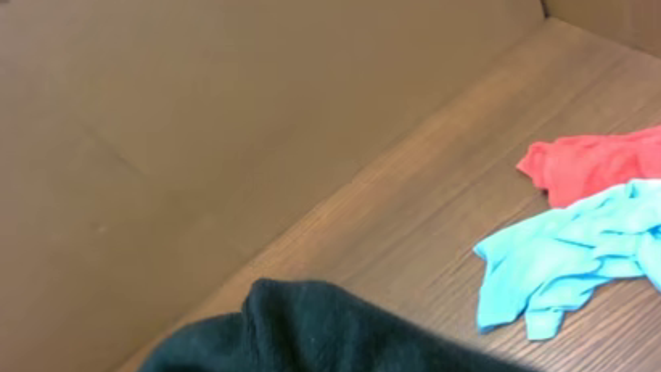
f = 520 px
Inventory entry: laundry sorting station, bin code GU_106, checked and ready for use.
How far is the point at column 515, row 115 from me, looking through this camera (centimetres)? 81cm
Tell me the distance from the viewpoint to the point at column 616, row 192. Give it in centimetres. 63cm
Estimate, in the real 3D scene, the distance from the point at column 587, row 245 to the red cloth located at column 616, row 163. Give it in centimetres. 11cm
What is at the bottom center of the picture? A dark piece of fabric
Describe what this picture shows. Crumpled red, light blue and dark pieces of fabric lie on a brown wood-grain surface, with a plain brown panel filling the upper left.
If I'm looking through this camera, how far away is the red cloth located at column 616, row 163 (centimetres)? 64cm
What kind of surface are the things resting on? They are resting on a brown surface with a wood-grain look.
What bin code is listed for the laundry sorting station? The listed bin code is GU_106.
